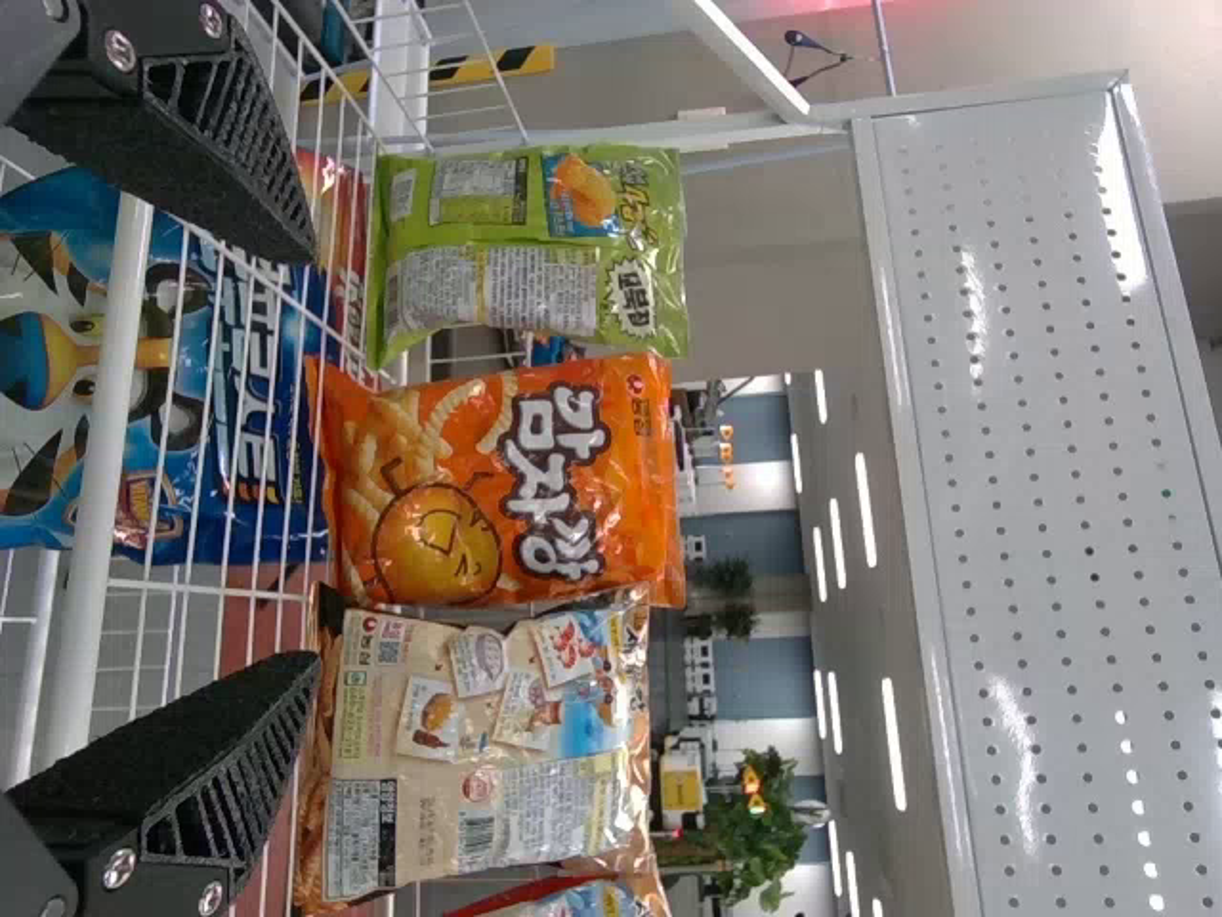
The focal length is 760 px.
**Teleop here, how wide is the snack bag near <506, 488> so I can set the jaws?**
13.9 cm.

**How much distance separates the camera from the snack bag near <506, 488>?**
44.7 cm.

**Check the length of the snack bag near <506, 488>.**
21.1 cm.

